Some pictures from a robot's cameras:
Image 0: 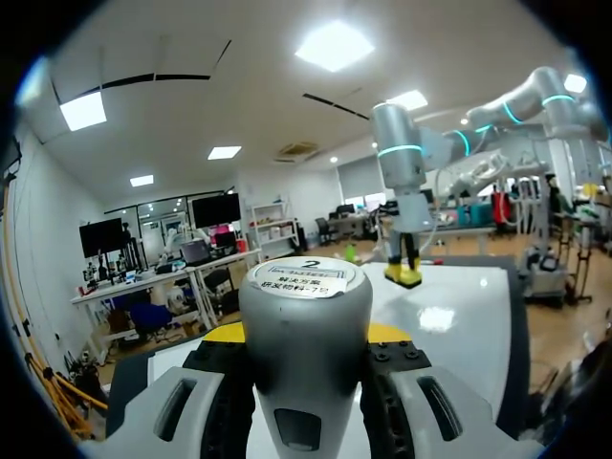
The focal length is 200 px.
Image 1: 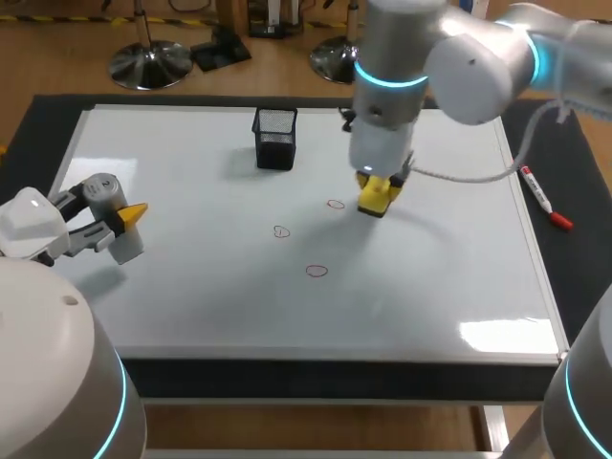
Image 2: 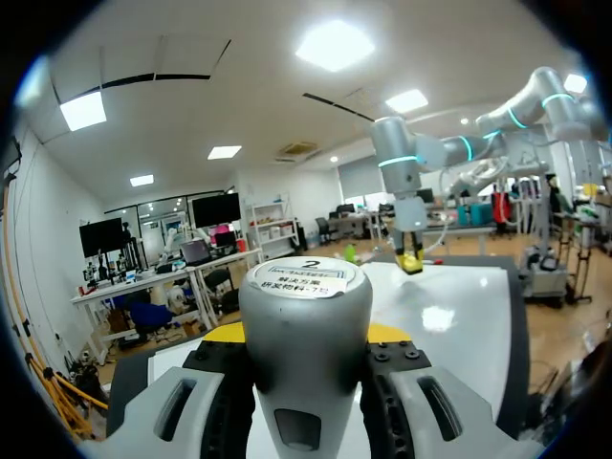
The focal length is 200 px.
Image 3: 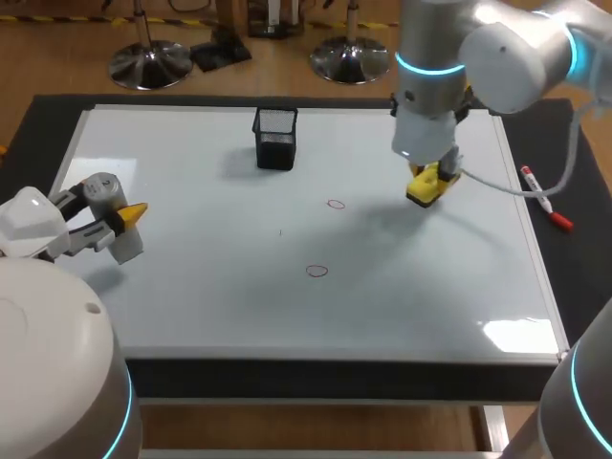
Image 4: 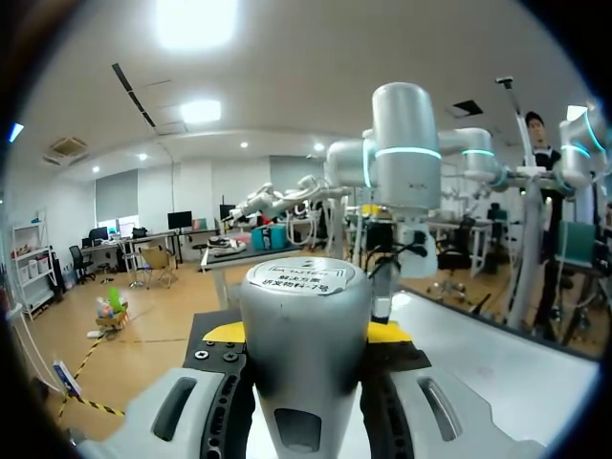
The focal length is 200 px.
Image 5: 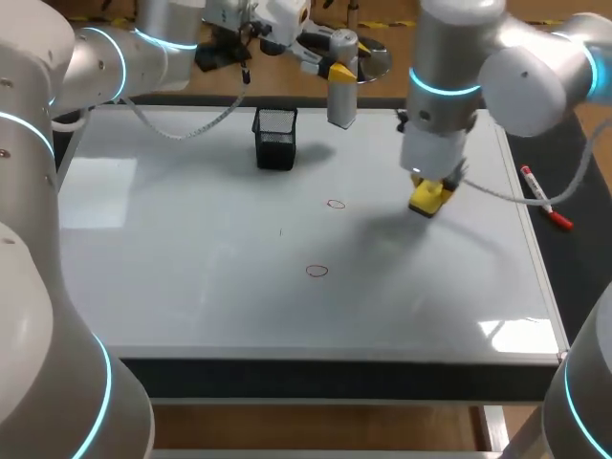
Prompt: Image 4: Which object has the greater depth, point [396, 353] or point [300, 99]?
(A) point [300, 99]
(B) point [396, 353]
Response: A

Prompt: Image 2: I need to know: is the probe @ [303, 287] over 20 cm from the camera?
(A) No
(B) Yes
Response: A

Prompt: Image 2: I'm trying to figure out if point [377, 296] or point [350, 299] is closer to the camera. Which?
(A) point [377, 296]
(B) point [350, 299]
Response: B

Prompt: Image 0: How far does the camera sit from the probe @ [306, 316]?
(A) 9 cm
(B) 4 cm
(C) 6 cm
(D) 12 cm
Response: C

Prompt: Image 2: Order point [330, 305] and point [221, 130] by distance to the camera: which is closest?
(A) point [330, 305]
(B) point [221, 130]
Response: A

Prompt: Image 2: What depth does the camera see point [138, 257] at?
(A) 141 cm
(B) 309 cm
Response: B

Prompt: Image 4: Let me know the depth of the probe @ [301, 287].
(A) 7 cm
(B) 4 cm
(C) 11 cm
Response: A

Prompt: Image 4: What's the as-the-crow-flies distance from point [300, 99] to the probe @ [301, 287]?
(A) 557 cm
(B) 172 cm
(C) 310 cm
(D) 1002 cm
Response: C

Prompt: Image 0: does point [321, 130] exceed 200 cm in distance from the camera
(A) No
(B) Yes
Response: B

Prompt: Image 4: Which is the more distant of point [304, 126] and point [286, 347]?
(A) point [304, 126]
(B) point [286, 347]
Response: A

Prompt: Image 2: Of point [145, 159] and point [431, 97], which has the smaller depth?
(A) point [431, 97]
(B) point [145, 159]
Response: A

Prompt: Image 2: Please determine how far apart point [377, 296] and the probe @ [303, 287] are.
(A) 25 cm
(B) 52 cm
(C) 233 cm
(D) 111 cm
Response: B

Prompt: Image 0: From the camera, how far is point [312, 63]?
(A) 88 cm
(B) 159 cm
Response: B

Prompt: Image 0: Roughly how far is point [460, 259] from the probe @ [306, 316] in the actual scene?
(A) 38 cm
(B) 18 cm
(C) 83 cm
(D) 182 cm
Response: C

